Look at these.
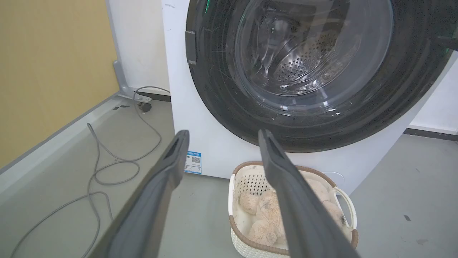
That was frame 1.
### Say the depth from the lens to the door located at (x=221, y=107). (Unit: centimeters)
42.1 centimeters

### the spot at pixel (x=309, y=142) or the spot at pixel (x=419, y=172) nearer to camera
the spot at pixel (x=309, y=142)

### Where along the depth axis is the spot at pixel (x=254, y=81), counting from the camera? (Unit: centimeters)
43.8 centimeters

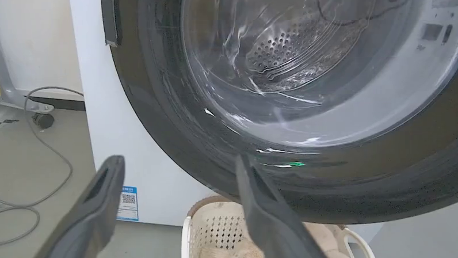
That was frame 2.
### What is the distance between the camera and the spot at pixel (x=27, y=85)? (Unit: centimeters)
98.8 centimeters

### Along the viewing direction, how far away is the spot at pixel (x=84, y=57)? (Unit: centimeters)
40.4 centimeters

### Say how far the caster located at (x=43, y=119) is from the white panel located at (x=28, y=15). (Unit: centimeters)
35.0 centimeters

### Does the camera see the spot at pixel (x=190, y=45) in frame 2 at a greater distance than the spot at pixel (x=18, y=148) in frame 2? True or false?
false

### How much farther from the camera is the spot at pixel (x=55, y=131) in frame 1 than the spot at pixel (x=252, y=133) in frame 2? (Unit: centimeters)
22.4 centimeters

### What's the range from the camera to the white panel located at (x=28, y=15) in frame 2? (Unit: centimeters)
86.4 centimeters

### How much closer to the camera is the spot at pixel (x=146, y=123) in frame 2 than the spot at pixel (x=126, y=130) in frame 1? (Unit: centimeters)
43.6 centimeters

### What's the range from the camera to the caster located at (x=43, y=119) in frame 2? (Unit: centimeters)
91.7 centimeters

